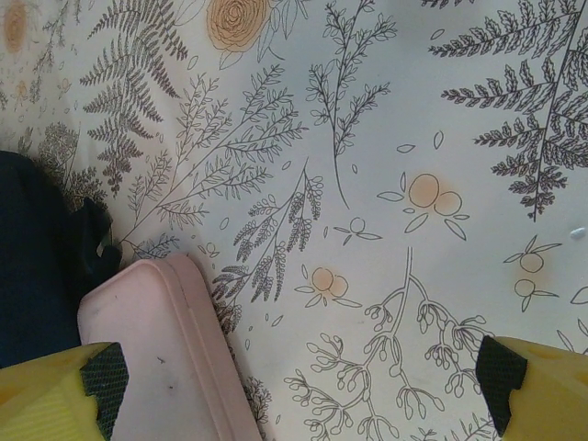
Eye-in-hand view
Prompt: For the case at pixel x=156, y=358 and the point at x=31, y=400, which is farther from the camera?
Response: The case at pixel x=156, y=358.

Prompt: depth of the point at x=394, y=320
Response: 14.5 centimetres.

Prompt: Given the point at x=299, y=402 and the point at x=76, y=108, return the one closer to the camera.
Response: The point at x=299, y=402.

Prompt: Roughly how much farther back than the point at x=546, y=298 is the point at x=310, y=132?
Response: 4.2 centimetres.

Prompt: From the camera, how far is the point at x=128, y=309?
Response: 18.1 centimetres.

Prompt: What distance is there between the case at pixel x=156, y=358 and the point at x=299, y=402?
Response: 7.2 centimetres.

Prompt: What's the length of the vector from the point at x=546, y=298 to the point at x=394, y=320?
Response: 5.3 centimetres.

